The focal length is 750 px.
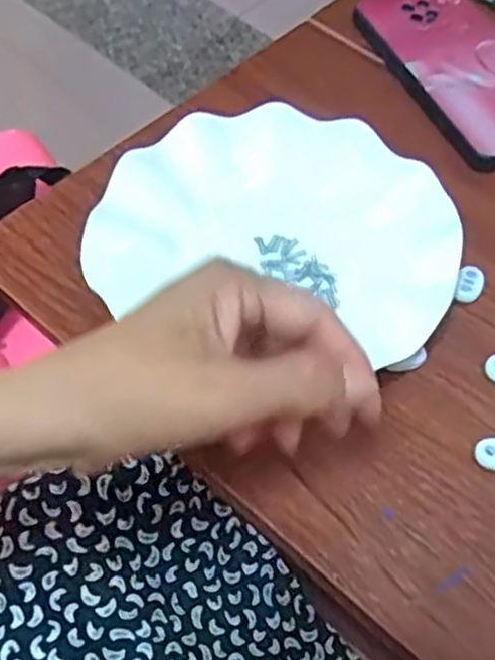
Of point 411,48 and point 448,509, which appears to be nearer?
point 448,509

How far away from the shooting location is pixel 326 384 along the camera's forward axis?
26.2cm

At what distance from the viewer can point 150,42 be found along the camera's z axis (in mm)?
1434

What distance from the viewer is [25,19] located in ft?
4.626

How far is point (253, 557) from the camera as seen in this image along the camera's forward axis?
0.478 m

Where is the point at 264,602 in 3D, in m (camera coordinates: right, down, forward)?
(0.011, 0.179, 0.478)

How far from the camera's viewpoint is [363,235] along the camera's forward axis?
41.5 cm

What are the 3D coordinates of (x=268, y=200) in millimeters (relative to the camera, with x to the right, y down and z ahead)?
(12, -72, 429)

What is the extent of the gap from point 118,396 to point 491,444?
190 mm

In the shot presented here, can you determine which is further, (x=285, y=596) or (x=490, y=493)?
(x=285, y=596)

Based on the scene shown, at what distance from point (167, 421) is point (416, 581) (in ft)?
0.475

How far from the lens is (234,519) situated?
471 mm

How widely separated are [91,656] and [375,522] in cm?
18.2

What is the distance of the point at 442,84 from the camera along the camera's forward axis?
19.14 inches

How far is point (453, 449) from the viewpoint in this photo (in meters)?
0.353

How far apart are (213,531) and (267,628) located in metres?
0.076

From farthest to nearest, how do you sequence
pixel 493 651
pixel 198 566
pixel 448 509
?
pixel 198 566
pixel 448 509
pixel 493 651

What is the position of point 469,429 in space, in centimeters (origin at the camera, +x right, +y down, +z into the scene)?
(10.8, 4.8, 35.8)

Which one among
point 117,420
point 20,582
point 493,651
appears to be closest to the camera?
point 117,420

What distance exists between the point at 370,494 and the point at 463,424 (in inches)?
2.40

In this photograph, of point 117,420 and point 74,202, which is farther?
point 74,202

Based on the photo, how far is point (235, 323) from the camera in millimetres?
272

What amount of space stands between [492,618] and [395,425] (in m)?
0.097
